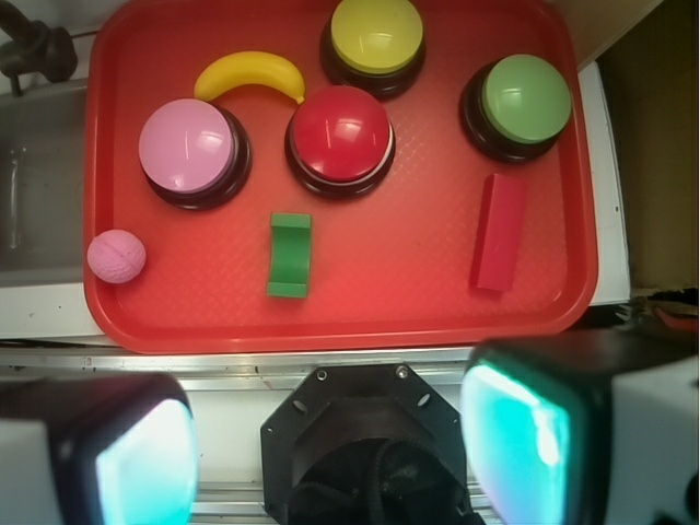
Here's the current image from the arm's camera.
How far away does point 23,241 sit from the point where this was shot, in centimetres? I'd estimate 29.4 centimetres.
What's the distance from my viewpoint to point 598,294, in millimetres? Approximately 298 millimetres.
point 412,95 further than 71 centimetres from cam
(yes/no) No
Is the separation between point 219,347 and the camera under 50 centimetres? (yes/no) Yes
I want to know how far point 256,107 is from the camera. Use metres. About 0.297 metres.
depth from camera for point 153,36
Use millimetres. The depth is 300 millimetres.
